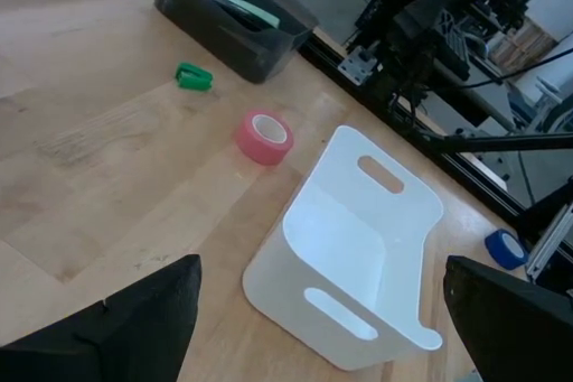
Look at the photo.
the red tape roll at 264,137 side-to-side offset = left: 3 cm
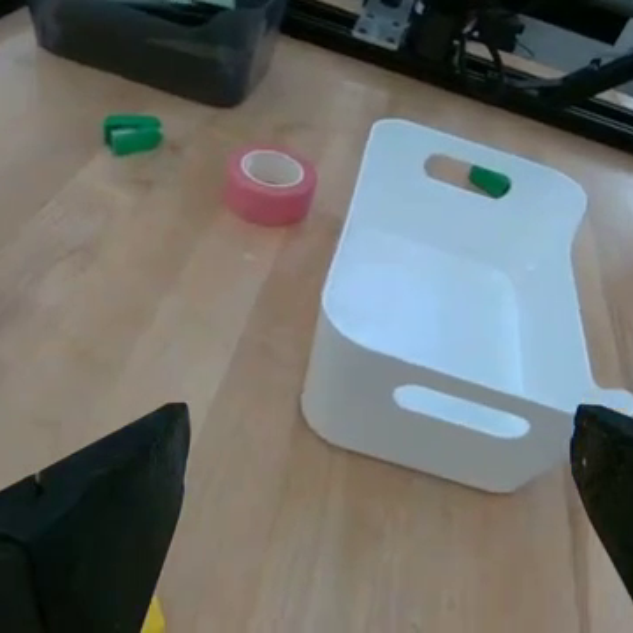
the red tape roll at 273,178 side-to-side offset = left: 5 cm
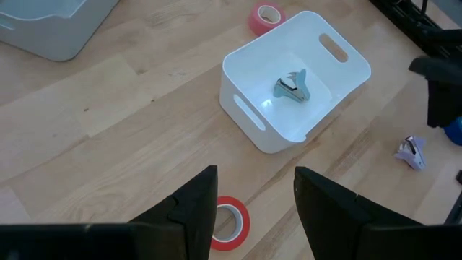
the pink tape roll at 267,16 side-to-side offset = right: 5 cm
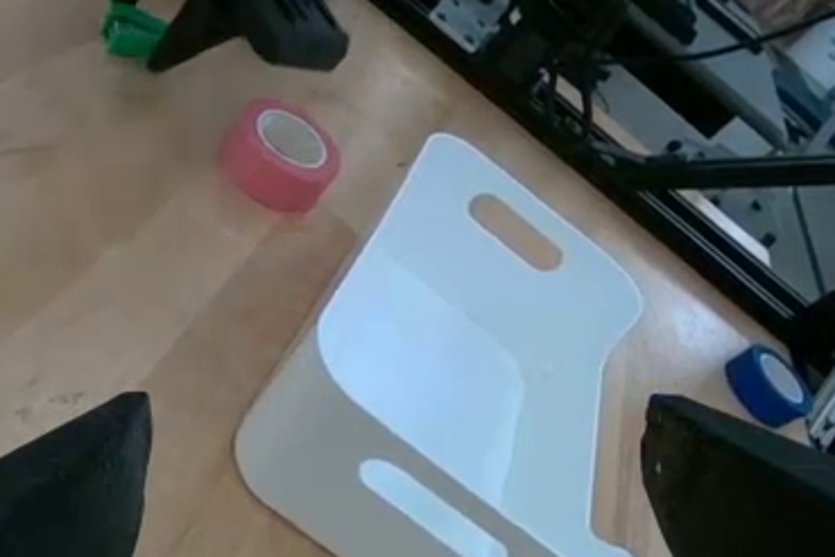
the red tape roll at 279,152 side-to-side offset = left: 3 cm
